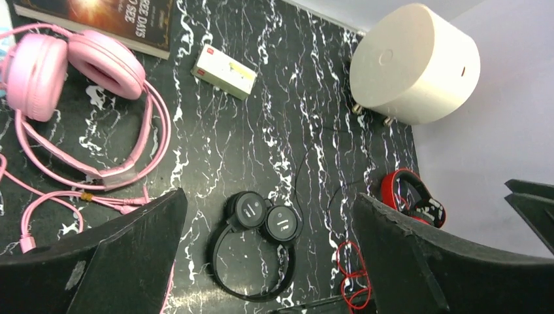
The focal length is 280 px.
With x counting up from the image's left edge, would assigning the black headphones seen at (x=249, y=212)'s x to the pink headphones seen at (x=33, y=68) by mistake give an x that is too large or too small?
too large
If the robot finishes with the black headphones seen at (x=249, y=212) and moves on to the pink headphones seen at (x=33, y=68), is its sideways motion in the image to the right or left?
left
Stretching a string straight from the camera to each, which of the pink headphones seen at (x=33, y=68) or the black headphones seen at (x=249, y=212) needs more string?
the black headphones
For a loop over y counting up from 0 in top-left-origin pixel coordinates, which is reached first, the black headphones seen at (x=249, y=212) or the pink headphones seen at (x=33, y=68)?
the pink headphones
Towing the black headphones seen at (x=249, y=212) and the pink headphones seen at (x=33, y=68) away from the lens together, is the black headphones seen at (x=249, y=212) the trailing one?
no
